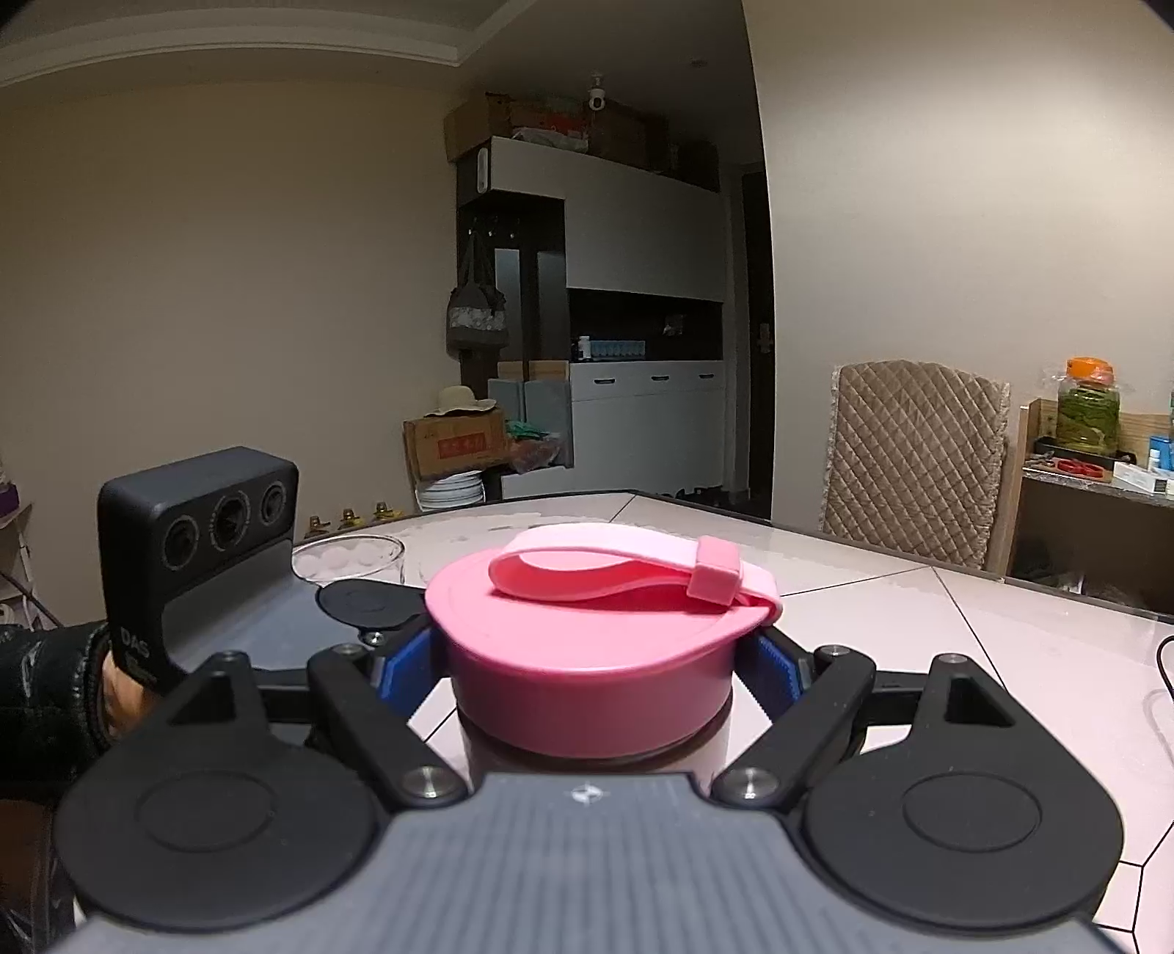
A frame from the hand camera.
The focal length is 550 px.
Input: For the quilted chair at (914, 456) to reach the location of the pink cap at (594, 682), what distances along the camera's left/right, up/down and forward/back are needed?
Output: Left 69.7cm; down 12.2cm; back 92.3cm.
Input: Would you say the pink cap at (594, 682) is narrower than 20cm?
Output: Yes.
